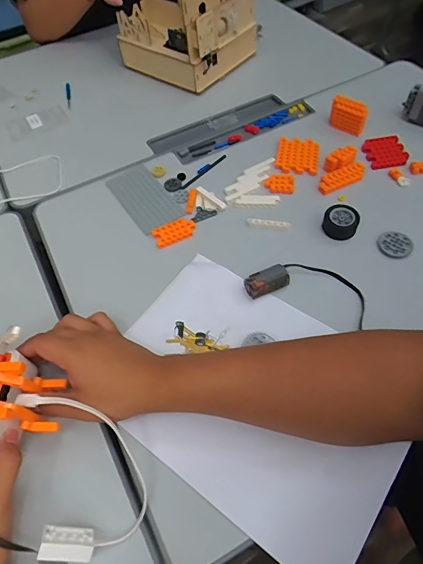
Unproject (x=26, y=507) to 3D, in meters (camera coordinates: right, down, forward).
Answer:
(-0.166, 0.202, 0.352)

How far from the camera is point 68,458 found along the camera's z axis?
37.6cm

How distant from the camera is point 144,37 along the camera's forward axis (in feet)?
2.310

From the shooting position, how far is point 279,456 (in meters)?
0.360

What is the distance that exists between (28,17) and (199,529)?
38.93 inches

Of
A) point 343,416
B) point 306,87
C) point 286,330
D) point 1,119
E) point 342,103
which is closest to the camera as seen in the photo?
point 343,416

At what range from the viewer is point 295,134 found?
61.4 centimetres

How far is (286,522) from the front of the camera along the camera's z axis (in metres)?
0.339

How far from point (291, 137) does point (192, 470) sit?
493mm

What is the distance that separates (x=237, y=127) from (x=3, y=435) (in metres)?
0.550

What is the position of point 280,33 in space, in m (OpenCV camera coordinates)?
(0.166, -0.596, 0.944)

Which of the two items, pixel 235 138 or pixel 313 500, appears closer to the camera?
pixel 313 500

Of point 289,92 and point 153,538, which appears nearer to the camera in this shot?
point 153,538

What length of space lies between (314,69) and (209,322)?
81.3 cm

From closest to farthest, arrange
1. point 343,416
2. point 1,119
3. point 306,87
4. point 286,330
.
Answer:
point 343,416
point 286,330
point 1,119
point 306,87

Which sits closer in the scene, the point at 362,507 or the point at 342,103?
the point at 362,507

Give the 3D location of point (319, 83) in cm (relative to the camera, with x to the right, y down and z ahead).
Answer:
(27.1, -50.0, 98.7)

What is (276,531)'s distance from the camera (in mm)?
334

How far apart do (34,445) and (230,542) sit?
7.96 inches

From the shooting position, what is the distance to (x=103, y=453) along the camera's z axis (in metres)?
0.380

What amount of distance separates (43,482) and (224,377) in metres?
0.197

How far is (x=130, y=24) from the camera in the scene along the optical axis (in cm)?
71.2

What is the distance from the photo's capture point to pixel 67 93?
735mm
